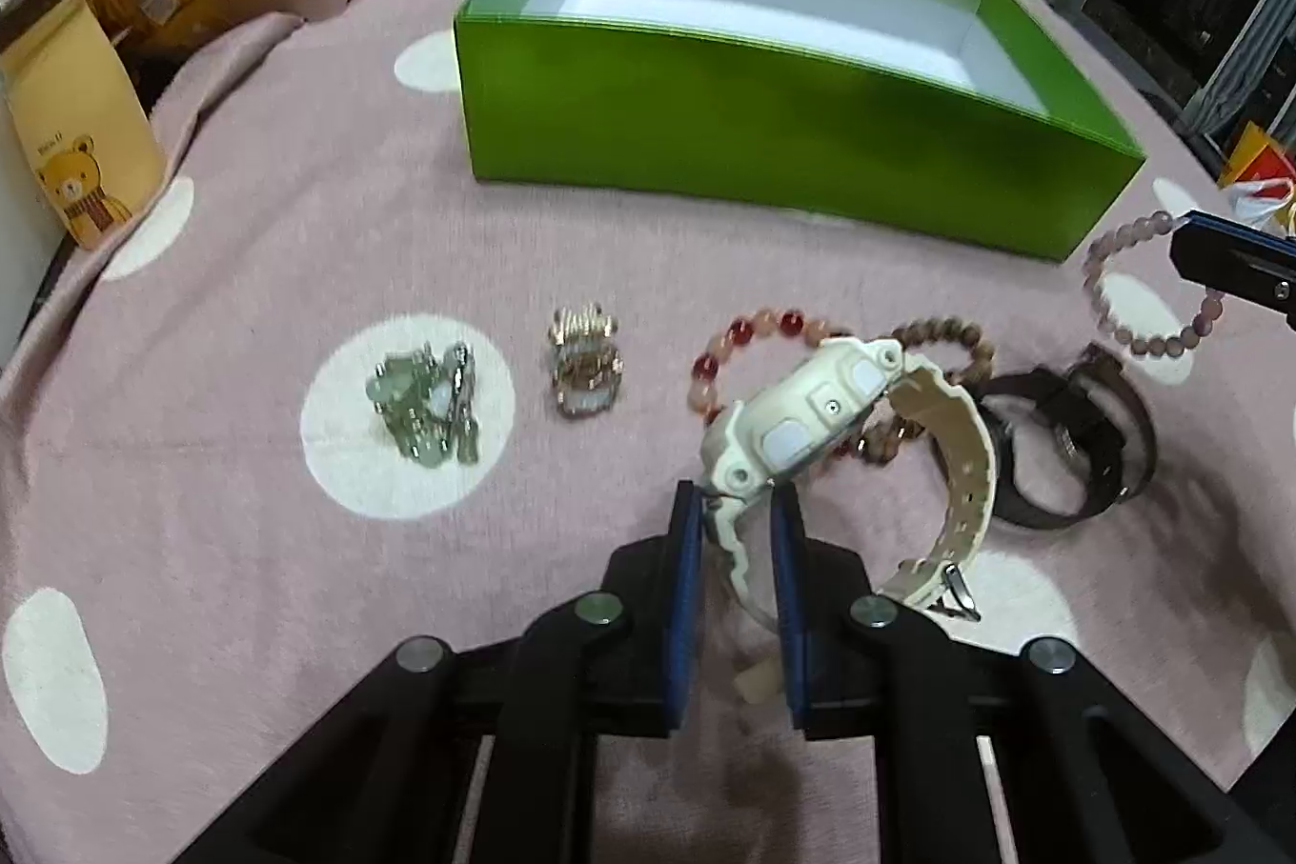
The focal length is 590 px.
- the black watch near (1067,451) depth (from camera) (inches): 7.7
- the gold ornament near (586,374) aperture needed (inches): 0.9
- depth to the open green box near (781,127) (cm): 19.6
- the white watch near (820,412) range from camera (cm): 10.4
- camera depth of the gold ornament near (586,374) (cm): 17.3
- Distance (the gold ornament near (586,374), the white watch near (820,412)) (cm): 9.1
